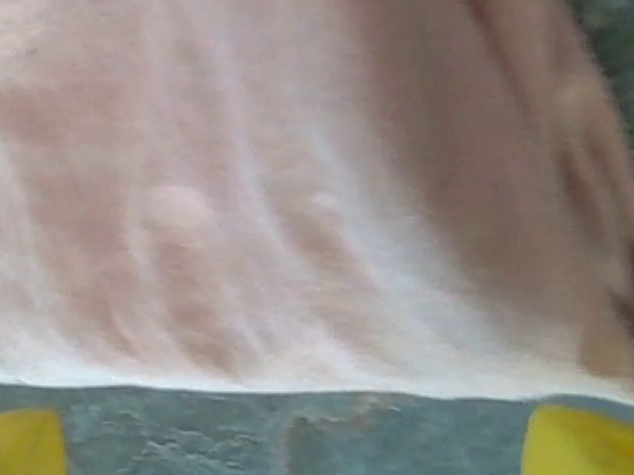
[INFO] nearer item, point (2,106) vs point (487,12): point (487,12)
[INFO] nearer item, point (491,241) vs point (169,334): point (491,241)
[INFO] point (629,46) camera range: 4.0 in
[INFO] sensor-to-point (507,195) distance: 3.7 in
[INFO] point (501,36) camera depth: 3.8 in
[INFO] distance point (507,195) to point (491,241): 0.2 in
